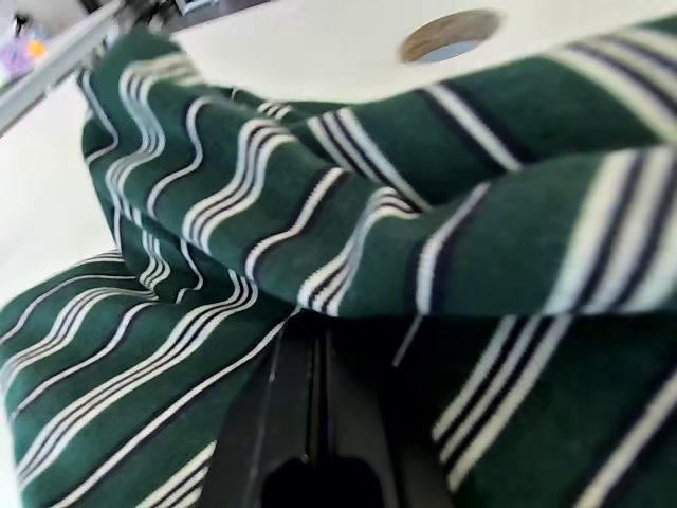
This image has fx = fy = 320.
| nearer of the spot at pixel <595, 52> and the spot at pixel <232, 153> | spot at pixel <595, 52> |
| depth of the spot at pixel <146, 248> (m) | 0.12 |
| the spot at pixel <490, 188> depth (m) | 0.06 |
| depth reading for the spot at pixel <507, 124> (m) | 0.07 |
